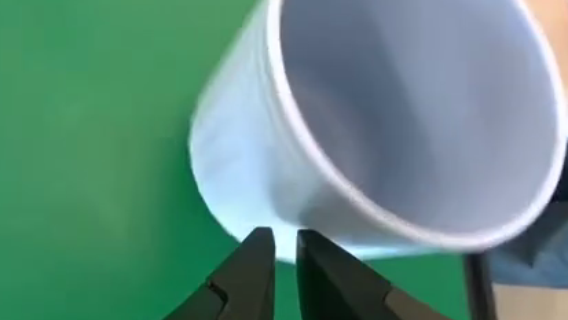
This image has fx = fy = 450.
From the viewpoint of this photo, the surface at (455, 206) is 14 cm away.
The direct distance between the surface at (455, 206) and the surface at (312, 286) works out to 7 cm.
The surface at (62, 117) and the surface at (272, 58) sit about 10 cm from each other.
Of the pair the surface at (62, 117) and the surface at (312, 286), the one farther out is the surface at (62, 117).
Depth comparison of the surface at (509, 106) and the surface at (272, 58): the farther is the surface at (509, 106).
